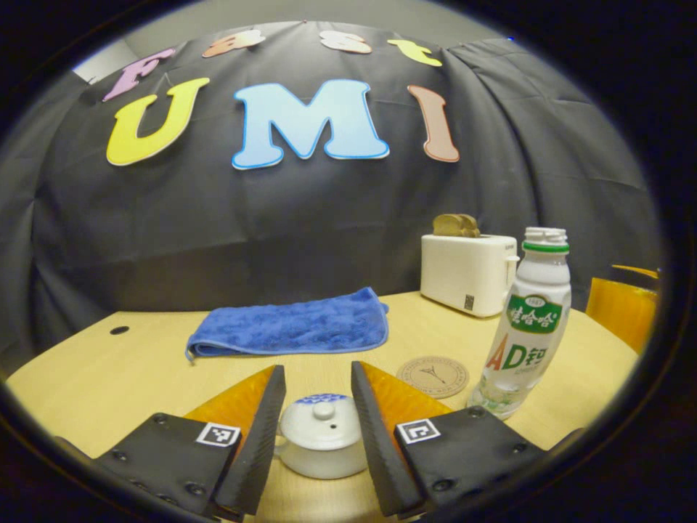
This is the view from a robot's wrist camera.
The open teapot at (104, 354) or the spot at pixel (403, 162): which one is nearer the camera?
not visible
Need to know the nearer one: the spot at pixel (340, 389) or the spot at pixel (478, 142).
spot at pixel (340, 389)
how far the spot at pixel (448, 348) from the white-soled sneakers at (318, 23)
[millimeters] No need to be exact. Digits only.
white-soled sneakers not found
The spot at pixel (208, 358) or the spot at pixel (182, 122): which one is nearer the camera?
spot at pixel (208, 358)
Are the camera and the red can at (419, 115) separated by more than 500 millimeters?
not in the image
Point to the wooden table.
(151, 371)
